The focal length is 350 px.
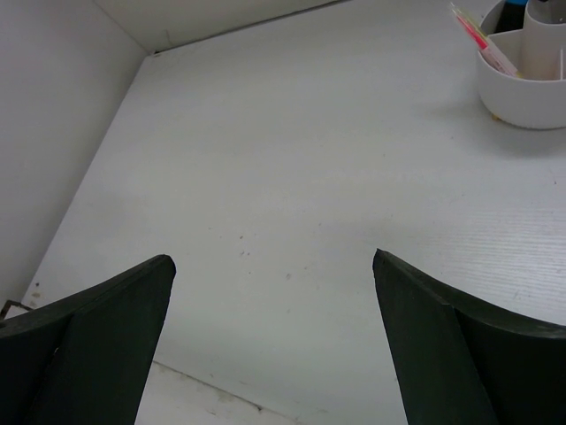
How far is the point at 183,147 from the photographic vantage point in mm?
702

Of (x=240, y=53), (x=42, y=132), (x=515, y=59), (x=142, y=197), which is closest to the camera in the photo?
(x=515, y=59)

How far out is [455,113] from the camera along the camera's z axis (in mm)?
459

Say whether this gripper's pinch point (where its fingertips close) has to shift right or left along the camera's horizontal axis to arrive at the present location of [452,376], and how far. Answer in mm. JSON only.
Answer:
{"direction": "right", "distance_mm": 44}

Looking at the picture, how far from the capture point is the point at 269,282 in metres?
0.481

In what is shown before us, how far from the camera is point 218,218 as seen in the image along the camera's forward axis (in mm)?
576

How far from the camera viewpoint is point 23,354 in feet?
0.213

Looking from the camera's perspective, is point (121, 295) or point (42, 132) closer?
point (121, 295)

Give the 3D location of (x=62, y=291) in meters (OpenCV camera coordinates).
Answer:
(-0.445, 0.154, 0.692)

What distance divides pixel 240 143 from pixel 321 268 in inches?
11.48

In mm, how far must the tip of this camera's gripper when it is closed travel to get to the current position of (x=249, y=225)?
393

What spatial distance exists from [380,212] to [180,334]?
1.103 ft

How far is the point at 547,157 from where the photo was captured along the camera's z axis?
384 millimetres

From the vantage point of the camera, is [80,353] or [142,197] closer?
[80,353]

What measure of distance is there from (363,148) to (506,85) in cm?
18.8

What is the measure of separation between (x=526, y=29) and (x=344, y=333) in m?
0.375

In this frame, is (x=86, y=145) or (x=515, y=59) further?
(x=86, y=145)

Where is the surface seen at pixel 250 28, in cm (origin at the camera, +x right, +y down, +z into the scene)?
(-7.6, -41.4, 77.3)

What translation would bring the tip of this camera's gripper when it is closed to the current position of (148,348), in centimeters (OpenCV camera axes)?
(-4.3, 2.8, -2.7)

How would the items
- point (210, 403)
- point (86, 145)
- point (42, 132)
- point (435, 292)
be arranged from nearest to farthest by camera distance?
point (435, 292) < point (210, 403) < point (42, 132) < point (86, 145)

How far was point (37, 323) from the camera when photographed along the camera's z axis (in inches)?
2.98

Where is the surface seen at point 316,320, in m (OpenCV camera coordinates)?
(0.039, 0.130, 0.429)

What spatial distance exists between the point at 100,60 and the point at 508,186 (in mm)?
969

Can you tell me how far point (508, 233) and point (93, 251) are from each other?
707 mm

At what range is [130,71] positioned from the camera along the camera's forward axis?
976 mm

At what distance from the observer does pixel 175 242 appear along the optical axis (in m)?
0.601

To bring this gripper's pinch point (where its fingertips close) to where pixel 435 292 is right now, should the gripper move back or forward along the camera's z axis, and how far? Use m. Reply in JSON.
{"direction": "back", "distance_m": 0.054}
